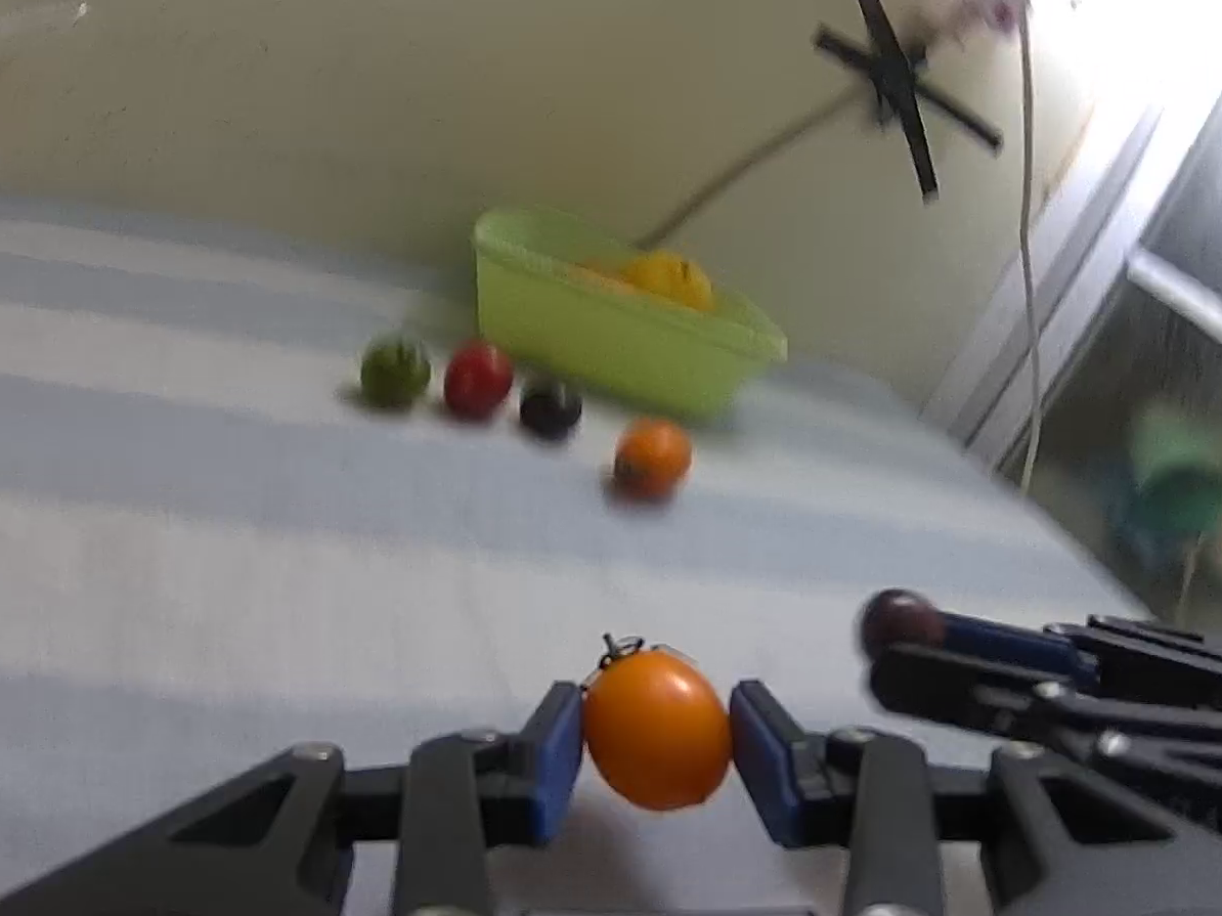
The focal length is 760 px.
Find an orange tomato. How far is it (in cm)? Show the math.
Pixel: (658, 732)
Edges: (657, 645), (657, 811)
Apparent size = 811 − 645 = 166 px
True size ≈ 3.3 cm
Depth = focal length × true size / apparent size = 760 × 3.3 / 166 = 15.1 cm
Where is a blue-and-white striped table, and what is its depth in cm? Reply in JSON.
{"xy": [139, 537], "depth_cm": 17.0}
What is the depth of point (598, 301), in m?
0.35
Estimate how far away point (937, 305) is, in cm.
69.7
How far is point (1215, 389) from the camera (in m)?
0.57
